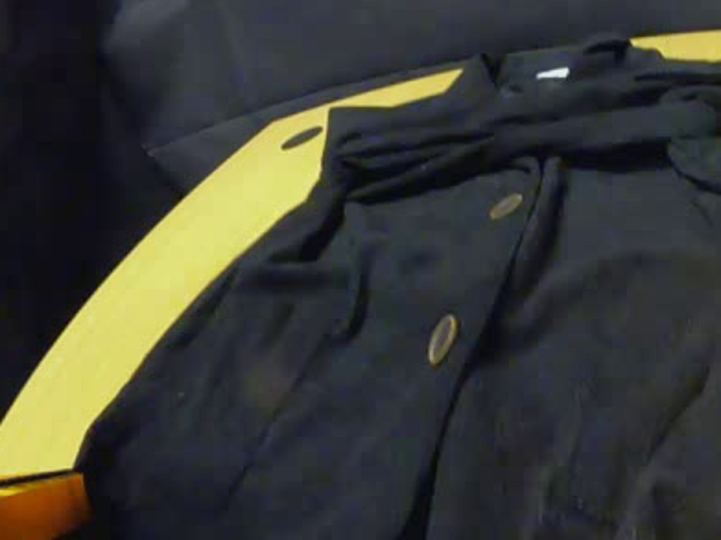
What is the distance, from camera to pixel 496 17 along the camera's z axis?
0.82 meters

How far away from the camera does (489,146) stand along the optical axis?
1.295ft

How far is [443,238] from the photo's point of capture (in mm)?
345

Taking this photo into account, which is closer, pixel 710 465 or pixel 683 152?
pixel 710 465

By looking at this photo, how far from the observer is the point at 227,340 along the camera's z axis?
1.142ft

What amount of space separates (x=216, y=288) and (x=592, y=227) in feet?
0.80

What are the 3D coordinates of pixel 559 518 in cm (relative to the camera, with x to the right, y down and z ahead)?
(5.8, 8.6, 16.3)

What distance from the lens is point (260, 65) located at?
1028mm

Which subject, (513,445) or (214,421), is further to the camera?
(214,421)

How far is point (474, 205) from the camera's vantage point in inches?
14.39

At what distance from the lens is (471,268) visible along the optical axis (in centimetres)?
30.0

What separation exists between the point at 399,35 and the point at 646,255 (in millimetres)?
775

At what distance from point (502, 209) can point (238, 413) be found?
19.1 centimetres

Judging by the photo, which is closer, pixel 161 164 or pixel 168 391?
pixel 168 391

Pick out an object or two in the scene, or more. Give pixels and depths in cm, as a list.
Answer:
- garment (552,371): 22.4 cm

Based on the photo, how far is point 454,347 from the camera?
9.86 inches

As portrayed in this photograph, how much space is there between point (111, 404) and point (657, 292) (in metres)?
0.31

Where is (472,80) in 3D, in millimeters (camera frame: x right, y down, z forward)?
(94, -215, 575)
